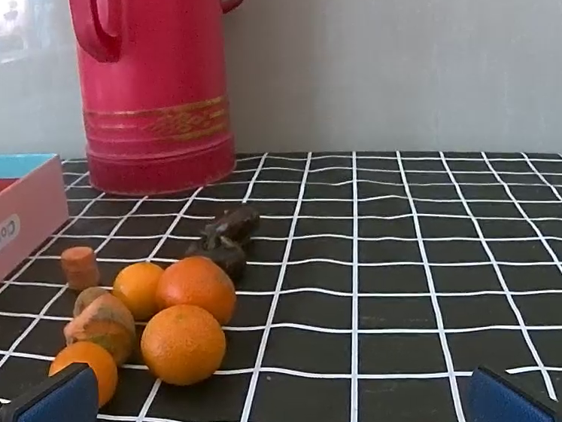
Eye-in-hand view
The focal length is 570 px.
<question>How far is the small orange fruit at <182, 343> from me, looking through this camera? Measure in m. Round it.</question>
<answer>0.24 m</answer>
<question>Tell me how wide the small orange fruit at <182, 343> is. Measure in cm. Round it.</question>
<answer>4 cm</answer>
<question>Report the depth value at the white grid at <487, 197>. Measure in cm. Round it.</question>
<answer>46 cm</answer>
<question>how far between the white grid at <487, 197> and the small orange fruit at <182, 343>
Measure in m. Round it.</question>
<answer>0.32 m</answer>
